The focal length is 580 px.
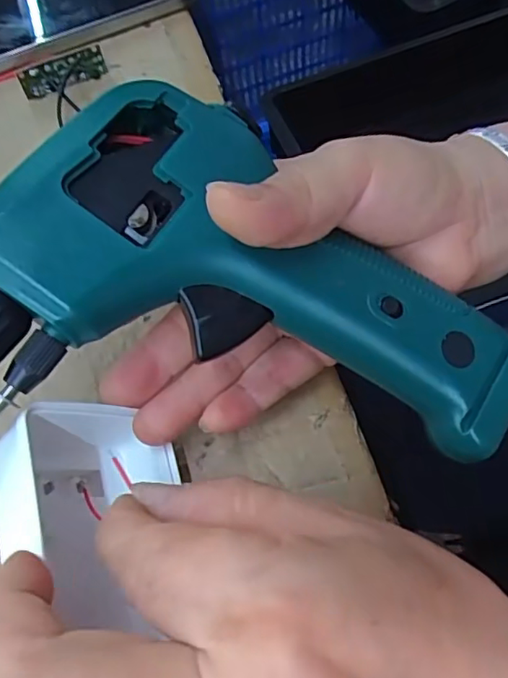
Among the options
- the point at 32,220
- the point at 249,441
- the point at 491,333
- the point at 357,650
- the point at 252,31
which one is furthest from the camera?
the point at 252,31

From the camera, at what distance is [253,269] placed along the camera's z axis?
0.181m

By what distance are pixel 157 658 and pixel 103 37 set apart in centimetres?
31.7

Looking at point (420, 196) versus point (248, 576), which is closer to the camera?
point (248, 576)

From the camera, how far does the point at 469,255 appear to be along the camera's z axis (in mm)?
205

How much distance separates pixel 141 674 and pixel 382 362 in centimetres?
11.5

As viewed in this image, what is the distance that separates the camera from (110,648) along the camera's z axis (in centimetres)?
11.3

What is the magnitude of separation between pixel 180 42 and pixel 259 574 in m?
0.295

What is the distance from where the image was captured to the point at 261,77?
1.369 m

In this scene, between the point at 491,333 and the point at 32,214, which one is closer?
the point at 32,214

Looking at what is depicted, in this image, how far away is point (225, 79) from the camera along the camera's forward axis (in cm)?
132.7

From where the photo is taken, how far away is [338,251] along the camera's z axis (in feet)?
0.602

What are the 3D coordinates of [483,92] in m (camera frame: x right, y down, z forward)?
(0.330, -0.356, 0.828)

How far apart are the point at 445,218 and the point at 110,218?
0.111 metres

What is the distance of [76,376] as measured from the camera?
0.190m

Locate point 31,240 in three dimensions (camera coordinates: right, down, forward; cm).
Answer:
(-6.2, -2.8, 16.3)

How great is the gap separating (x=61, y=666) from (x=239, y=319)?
10.3 cm

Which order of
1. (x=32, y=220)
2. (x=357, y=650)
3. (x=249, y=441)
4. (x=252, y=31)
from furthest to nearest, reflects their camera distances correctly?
1. (x=252, y=31)
2. (x=249, y=441)
3. (x=32, y=220)
4. (x=357, y=650)

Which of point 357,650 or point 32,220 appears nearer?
point 357,650

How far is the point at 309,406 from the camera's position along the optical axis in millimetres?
221

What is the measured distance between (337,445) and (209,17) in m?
1.173

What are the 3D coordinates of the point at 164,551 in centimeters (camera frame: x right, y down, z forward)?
(-1.9, 4.6, 12.5)

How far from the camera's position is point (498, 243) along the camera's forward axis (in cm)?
21.4
